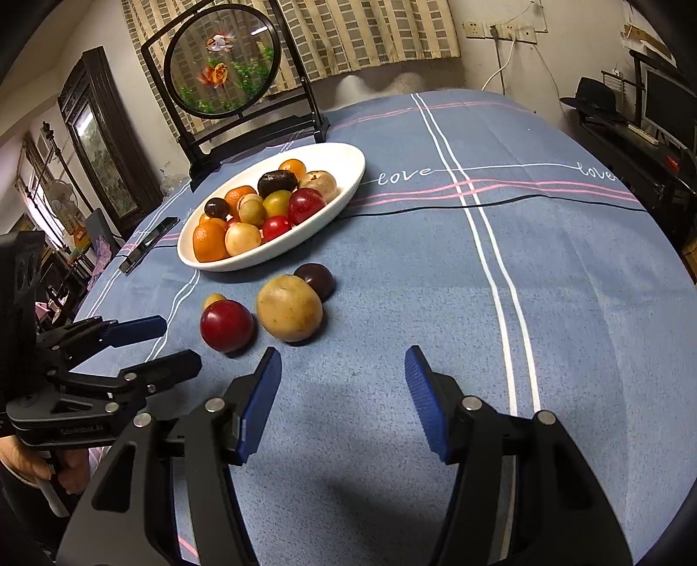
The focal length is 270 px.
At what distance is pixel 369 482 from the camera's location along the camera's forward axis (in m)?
0.107

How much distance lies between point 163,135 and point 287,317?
1.710 meters

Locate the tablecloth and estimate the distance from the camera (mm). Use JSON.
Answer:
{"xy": [405, 176], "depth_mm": 279}

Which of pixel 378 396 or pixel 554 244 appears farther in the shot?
pixel 554 244

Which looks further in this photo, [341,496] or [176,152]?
[176,152]

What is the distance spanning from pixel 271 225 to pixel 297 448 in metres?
0.193

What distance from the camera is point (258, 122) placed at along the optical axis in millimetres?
1097

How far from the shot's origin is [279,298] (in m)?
0.163

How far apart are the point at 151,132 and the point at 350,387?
1.826 metres

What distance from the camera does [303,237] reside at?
0.230 metres

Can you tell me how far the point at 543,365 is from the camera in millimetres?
114

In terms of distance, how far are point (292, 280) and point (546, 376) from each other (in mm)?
165

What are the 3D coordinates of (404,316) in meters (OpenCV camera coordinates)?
(0.039, 0.021, 0.170)

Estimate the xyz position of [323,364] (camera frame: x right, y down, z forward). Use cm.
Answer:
(-1.4, 5.0, 16.4)

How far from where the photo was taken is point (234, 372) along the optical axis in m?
0.179

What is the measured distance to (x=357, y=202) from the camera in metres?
0.274

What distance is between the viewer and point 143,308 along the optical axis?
280mm
